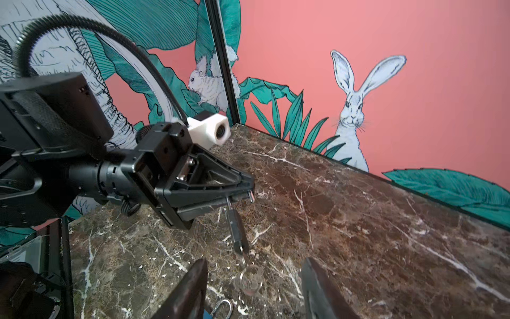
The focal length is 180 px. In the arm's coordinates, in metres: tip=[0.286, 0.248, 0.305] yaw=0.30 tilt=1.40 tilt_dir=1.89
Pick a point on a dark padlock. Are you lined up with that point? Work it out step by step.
Dark padlock: pixel (234, 229)
Where the gripper would land if lowered straight down: below the picture
Gap right in the picture ≈ -0.017 m
Gap up in the picture ≈ 0.045 m
Picture right, in the arm's axes = (cos(yaw), sin(yaw)) = (cos(0.30), sin(0.30)) = (0.955, 0.296)
Picture up, in the arm's axes = (-sin(yaw), cos(yaw)) = (-0.296, 0.955)
Move = gap right × picture right + gap up × picture up = -0.017 × (0.955, 0.296) + 0.045 × (-0.296, 0.955) = (-0.030, 0.038) m
Goal = tip + move = (0.286, 0.248) + (-0.030, 0.038) = (0.256, 0.286) m
Length of the move = √((-0.030)² + 0.038²) = 0.048 m
Lined up (within 0.02 m)? 0.048 ≥ 0.02, so no
